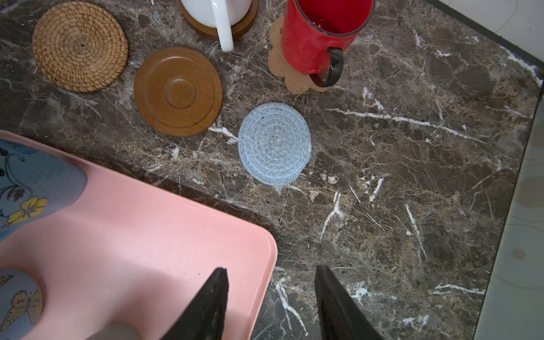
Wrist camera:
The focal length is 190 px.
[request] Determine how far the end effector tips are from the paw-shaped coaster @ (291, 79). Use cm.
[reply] 24.5 centimeters
